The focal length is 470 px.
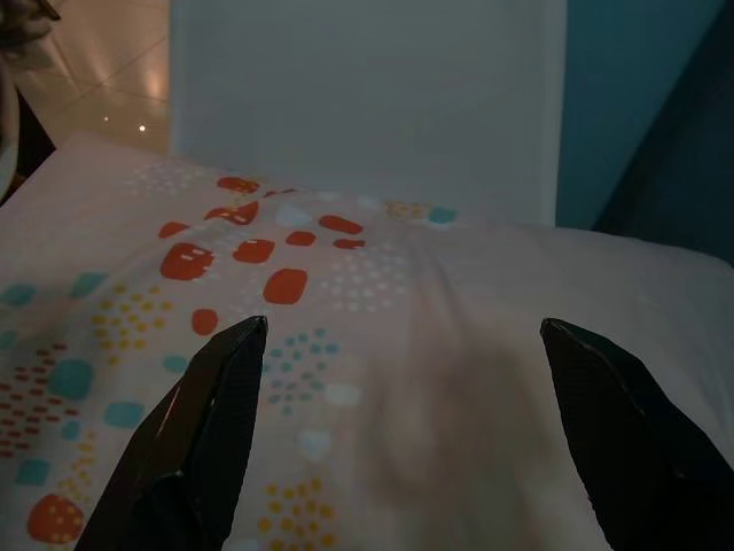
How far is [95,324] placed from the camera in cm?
33.6

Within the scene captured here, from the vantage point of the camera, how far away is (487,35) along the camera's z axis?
1.212ft

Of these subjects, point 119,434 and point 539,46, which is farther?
point 539,46

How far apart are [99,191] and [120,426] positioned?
0.213m

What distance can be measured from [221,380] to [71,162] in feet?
1.496

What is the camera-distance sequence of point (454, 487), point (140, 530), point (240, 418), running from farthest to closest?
point (454, 487) > point (240, 418) > point (140, 530)

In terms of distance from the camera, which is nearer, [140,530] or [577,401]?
[140,530]

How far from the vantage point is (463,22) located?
1.212 feet

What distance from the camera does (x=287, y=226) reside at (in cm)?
38.9

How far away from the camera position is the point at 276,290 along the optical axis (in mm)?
347

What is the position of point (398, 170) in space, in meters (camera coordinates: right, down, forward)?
(0.029, -0.094, 0.439)

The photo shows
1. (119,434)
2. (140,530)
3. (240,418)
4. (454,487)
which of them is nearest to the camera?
(140,530)

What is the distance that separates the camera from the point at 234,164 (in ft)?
1.570

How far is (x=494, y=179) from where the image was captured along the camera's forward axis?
42.6 cm

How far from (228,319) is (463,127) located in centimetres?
25.6

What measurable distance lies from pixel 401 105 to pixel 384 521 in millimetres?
326

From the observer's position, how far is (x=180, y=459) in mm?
66

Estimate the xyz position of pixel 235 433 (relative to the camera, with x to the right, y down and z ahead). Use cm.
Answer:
(-2.4, 3.0, 8.5)

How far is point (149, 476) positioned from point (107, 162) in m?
0.452

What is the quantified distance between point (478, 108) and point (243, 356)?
36.6 centimetres

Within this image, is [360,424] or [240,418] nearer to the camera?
[240,418]

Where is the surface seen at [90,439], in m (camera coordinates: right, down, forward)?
(-0.186, 0.113, 0.310)

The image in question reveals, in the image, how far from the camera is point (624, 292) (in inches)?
13.30
